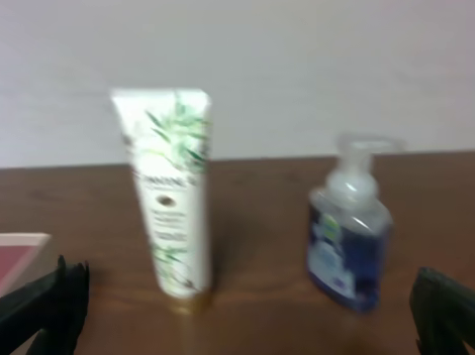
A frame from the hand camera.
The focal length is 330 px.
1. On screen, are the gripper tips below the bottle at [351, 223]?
yes
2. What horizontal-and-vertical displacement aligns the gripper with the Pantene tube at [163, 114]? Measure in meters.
0.065 metres to the left; 0.009 metres up
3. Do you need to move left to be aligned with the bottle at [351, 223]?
no
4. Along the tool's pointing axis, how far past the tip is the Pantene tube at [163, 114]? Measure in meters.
roughly 0.168 metres
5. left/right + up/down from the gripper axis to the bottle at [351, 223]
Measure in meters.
0.086 metres to the right; 0.085 metres down
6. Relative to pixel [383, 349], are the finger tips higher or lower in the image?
higher
